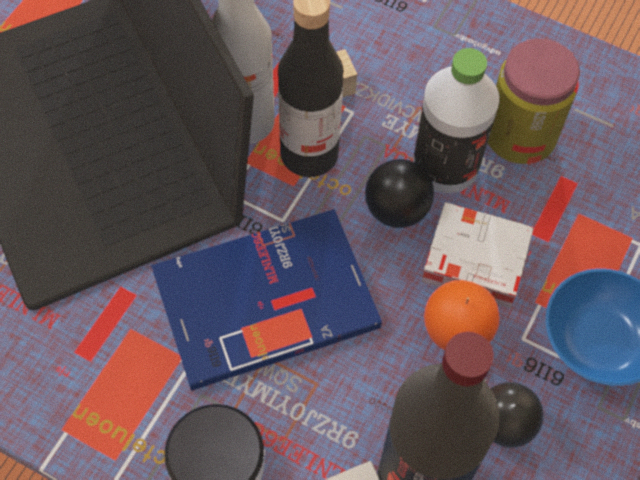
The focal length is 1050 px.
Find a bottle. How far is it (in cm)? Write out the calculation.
Location: (310, 93)
Edges: (278, 88), (342, 88)
Apparent size = 342 - 278 = 64 px
True size ≈ 5.8 cm
Distance = focal length * true size / apparent size = 1050 * 5.8 / 64 = 95.2 cm
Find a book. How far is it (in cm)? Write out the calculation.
Location: (264, 298)
Edges: (171, 327), (358, 266)
Apparent size = sqrt((358 - 171)^2 + (327 - 266)^2) = 197 px
True size ≈ 18.4 cm
Distance = focal length * true size / apparent size = 1050 * 18.4 / 197 = 98.1 cm
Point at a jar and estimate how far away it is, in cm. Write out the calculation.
Location: (533, 100)
Edges: (511, 161), (551, 41)
Apparent size = sqrt((551 - 511)^2 + (161 - 41)^2) = 126 px
True size ≈ 12.8 cm
Distance = focal length * true size / apparent size = 1050 * 12.8 / 126 = 106.7 cm
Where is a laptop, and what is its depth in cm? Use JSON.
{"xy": [116, 141], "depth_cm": 106.0}
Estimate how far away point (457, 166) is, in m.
1.010
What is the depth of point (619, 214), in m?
1.046
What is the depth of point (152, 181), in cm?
104.0
